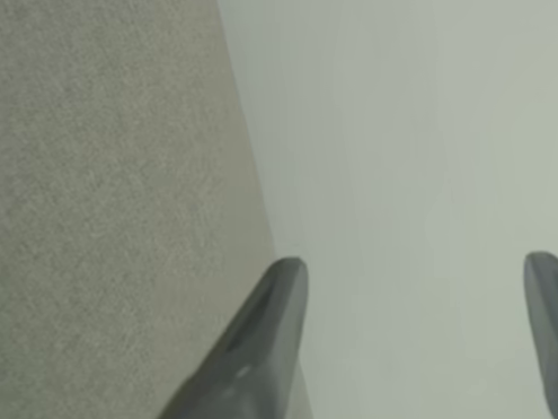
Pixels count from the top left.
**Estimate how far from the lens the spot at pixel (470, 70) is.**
Roughly 539 mm.

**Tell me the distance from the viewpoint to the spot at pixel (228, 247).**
Roughly 350 mm.

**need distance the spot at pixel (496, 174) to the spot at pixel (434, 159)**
Roughly 73 mm.

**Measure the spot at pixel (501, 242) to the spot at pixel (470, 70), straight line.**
Roughly 220 mm.

